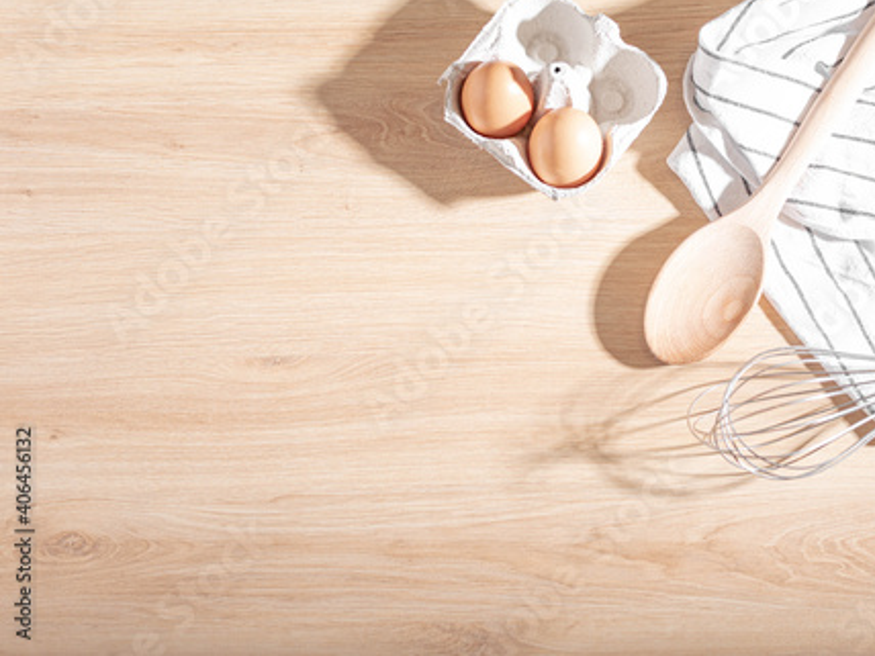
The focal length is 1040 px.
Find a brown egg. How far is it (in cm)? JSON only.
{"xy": [565, 148], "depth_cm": 58.8}
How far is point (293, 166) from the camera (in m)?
0.651
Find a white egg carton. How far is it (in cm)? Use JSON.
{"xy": [561, 76], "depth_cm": 59.4}
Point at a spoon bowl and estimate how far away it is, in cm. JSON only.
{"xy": [704, 291], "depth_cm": 63.5}
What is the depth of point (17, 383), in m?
0.642
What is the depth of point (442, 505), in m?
0.645
